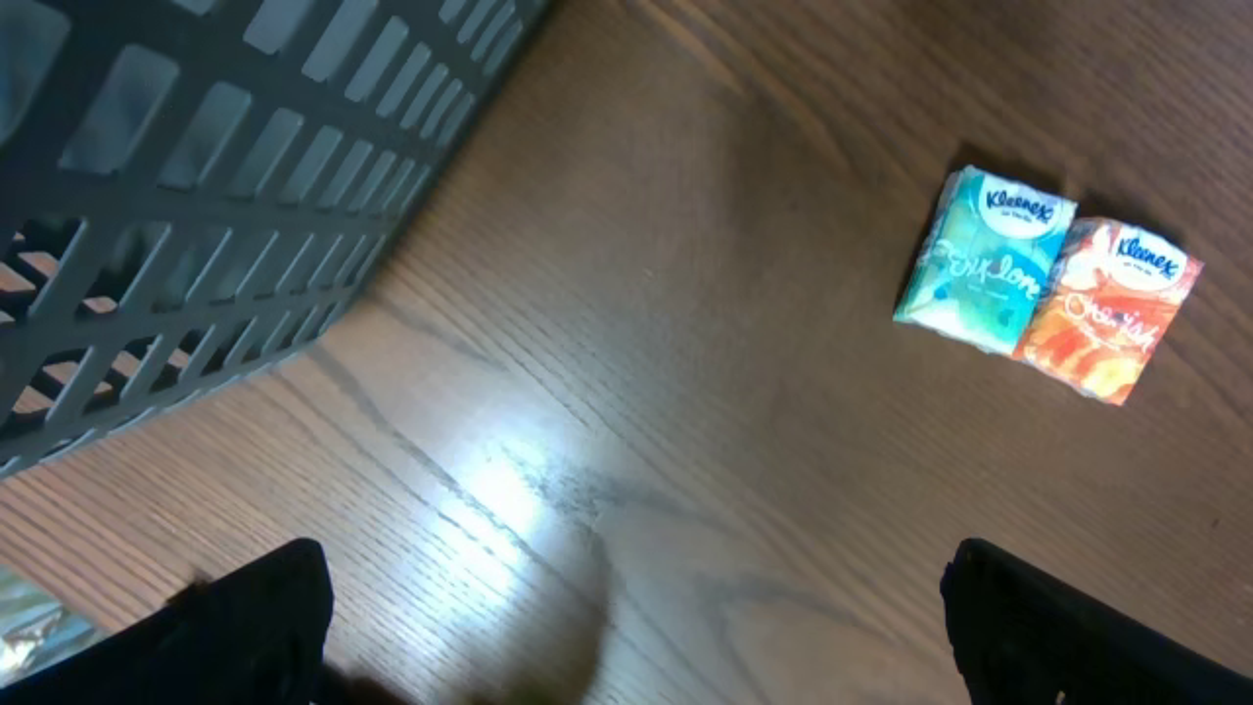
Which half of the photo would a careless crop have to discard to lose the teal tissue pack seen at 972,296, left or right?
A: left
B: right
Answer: B: right
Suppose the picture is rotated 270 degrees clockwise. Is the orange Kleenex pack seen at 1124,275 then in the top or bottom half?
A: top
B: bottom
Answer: A: top
